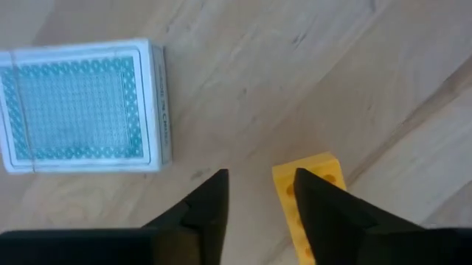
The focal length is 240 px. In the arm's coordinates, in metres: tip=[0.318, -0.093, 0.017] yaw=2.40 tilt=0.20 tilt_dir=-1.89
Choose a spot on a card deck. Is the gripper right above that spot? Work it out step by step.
Card deck: pixel (81, 105)
Going straight down, the gripper lands at: (259, 160)
Offset right in the image ≈ -0.094 m
Offset up in the image ≈ 0.032 m
Image right, in the arm's axes = (cos(yaw), sin(yaw)) = (cos(2.40), sin(2.40)) = (-0.737, 0.675)
Image up, in the arm's axes = (-sin(yaw), cos(yaw)) = (-0.675, -0.737)
Move = offset right · image right + offset up · image up = -0.094 · (-0.737, 0.675) + 0.032 · (-0.675, -0.737) = (0.048, -0.087) m
Goal = tip + move = (0.318, -0.093) + (0.048, -0.087) = (0.366, -0.180) m
Distance to move = √(0.048² + (-0.087)²) = 0.099 m
Lined up (within 0.02 m)? 0.099 ≥ 0.02, so no
